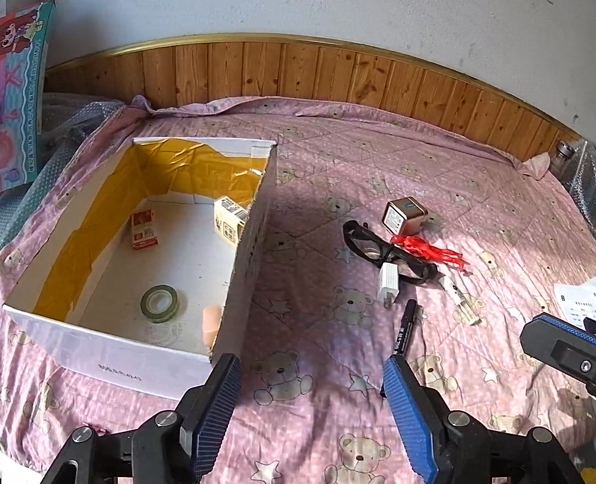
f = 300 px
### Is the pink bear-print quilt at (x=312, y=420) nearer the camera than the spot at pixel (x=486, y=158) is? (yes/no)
yes

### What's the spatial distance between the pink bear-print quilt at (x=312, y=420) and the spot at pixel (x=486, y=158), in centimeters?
90.2 centimeters

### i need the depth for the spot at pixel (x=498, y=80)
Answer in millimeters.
641 millimeters

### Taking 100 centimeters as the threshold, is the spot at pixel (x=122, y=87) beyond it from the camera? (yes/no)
no

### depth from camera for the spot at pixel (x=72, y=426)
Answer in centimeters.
20.4 centimeters

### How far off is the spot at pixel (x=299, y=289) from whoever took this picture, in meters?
0.367 meters

